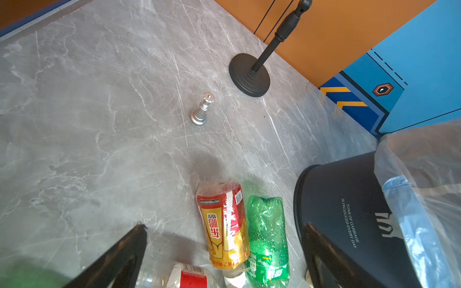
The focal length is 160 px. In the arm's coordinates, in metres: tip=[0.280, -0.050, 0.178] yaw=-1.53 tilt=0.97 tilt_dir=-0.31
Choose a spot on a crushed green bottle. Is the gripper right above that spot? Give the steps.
Crushed green bottle: pixel (268, 273)
Going straight down, the gripper lands at: (171, 225)
Gap right in the image ≈ 0.123 m
Gap up in the image ≈ -0.055 m
Image right, in the arm's axes = (cos(yaw), sin(yaw)) = (cos(-1.53), sin(-1.53)) = (0.041, -0.999)
Image up, in the arm's axes = (-sin(yaw), cos(yaw)) = (0.999, 0.041)
Move = gap right * image right + gap up * image up = 0.123 * (0.041, -0.999) + (-0.055) * (0.999, 0.041) = (-0.050, -0.125) m
Goal = tip + move = (0.280, -0.050) + (-0.050, -0.125) = (0.230, -0.175) m
Distance to move = sqrt((-0.050)^2 + (-0.125)^2) = 0.135 m
Lined up (within 0.02 m)? 0.135 >= 0.02, so no
